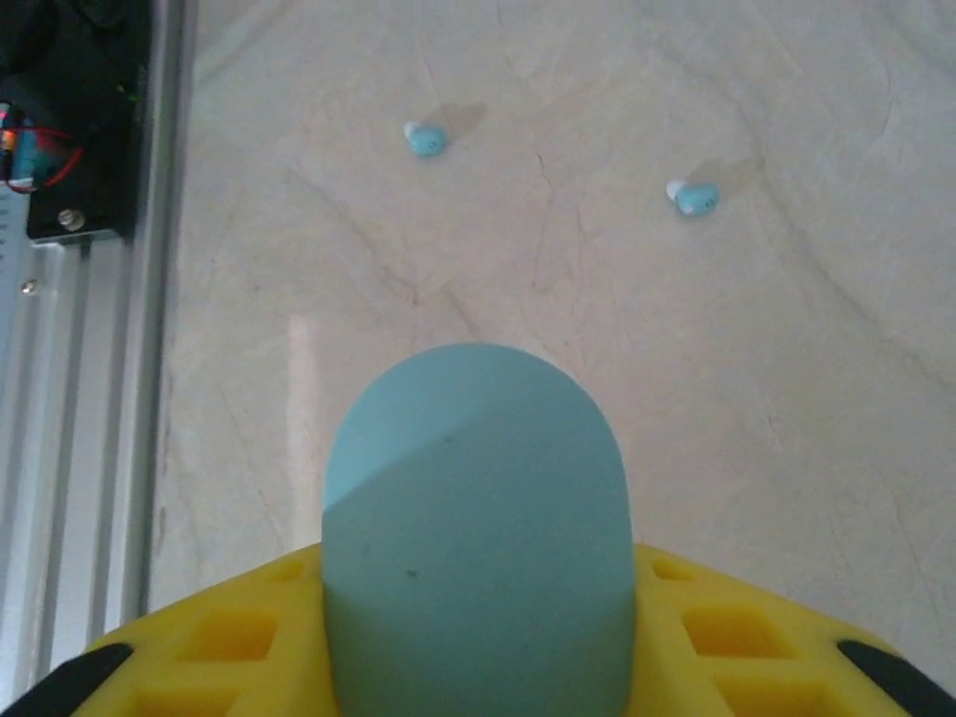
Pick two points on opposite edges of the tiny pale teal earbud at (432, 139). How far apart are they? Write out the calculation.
Actual span ~ 2.3 cm
Endpoints: (408, 139), (447, 139)
Apparent span = 447 - 408 = 39 px
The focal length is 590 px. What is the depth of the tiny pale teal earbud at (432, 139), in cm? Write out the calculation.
Distance from the camera = focal length * actual span / apparent span = 590 * 2.3 / 39 = 34.8 cm
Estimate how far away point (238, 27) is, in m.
0.403
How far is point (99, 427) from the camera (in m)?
0.343
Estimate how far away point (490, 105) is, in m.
0.362
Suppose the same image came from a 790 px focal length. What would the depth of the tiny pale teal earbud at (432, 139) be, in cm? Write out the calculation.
Distance from the camera = focal length * actual span / apparent span = 790 * 2.3 / 39 = 46.6 cm
